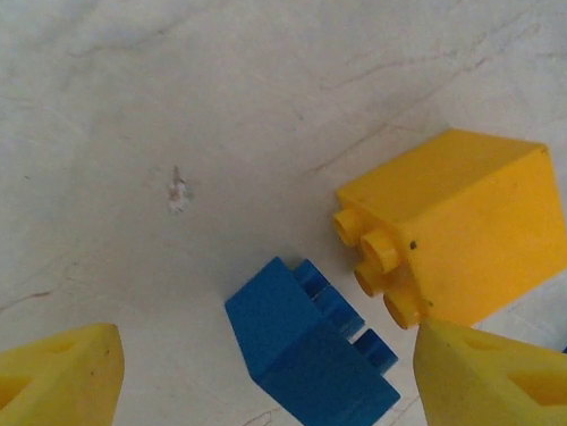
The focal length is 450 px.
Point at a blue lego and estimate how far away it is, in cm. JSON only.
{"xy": [295, 324], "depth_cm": 9.2}
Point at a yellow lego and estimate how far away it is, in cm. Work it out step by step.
Location: (456, 224)
Edges: (359, 280), (554, 177)
Span in pixels = √((554 - 359)² + (280 - 177)²) = 221 px
Real span ≈ 4.9 cm
Depth = focal length · real span / span in pixels = 450 · 4.9 / 221 = 10.0 cm
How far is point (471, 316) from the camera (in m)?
0.098
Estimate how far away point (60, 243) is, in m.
0.103
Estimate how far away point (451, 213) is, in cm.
9.1
